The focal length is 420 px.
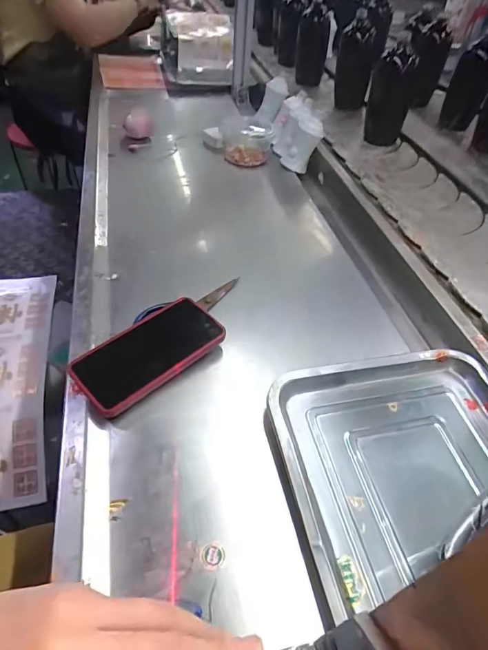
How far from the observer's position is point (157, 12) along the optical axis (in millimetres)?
1582

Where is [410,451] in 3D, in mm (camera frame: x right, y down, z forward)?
(171, 130, 434)

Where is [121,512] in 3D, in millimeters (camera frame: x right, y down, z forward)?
(-108, 165, 371)

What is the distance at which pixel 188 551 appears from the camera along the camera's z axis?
35.1 centimetres

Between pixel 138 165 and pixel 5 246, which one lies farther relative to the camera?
pixel 5 246

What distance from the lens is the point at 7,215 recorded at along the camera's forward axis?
4.446 feet

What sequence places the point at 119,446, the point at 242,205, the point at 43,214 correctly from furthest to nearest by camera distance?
the point at 43,214
the point at 242,205
the point at 119,446

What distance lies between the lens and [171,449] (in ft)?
1.344

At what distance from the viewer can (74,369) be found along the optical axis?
0.458 metres

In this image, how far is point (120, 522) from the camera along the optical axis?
36.6cm

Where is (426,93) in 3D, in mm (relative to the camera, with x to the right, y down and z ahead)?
(503, -639, 1164)

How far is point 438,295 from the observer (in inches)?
23.29

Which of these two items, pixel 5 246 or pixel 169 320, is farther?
pixel 5 246

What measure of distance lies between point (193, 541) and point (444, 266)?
520 mm

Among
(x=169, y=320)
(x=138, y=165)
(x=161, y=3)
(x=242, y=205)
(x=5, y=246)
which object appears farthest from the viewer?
(x=161, y=3)

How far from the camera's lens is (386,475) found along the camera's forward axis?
41.5 cm

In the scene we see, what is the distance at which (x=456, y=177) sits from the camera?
862 mm

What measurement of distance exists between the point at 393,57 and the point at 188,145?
1.524ft

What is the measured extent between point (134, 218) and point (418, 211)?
0.656m

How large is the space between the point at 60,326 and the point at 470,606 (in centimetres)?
79.7

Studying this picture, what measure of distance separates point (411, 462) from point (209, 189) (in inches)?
29.50

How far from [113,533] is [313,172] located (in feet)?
2.648

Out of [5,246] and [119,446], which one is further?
[5,246]
